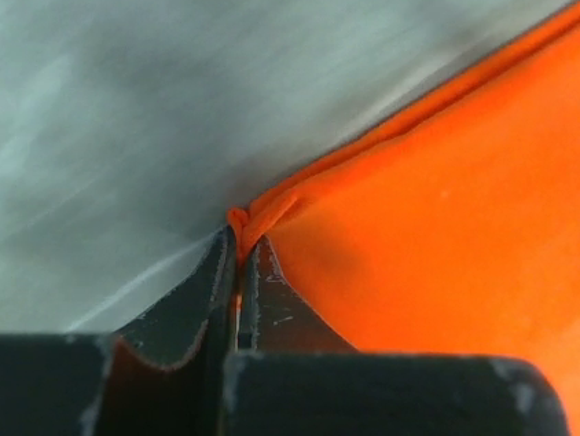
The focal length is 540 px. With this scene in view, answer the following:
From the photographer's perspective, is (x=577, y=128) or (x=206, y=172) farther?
(x=577, y=128)

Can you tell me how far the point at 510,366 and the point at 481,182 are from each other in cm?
13.7

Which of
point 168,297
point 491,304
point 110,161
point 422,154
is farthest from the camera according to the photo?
point 491,304

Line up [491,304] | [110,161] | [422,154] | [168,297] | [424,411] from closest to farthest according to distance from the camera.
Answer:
1. [424,411]
2. [168,297]
3. [110,161]
4. [422,154]
5. [491,304]

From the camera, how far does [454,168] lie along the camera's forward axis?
0.157 m

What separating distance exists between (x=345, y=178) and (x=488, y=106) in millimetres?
45

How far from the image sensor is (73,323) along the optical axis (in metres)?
0.154

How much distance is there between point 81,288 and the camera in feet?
0.486

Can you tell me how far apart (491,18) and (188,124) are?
8.4cm

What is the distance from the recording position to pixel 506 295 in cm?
19.4

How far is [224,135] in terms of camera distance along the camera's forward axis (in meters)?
0.135

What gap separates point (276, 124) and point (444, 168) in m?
0.052

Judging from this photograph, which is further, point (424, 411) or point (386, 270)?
point (386, 270)

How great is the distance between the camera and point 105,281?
0.149 metres

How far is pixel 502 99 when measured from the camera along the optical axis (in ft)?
0.490

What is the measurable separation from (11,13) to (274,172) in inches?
2.88

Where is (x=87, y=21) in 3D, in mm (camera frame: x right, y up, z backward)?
(-43, 41, -109)

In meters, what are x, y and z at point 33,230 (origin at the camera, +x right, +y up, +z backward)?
(-0.065, -0.003, -0.133)

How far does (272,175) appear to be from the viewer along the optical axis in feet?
0.481

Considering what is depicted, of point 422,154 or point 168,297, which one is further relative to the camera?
point 422,154

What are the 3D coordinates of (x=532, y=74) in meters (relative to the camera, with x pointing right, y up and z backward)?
(0.067, 0.039, -0.148)

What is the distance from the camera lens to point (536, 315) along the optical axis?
20.6 centimetres

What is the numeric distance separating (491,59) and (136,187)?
101 millimetres
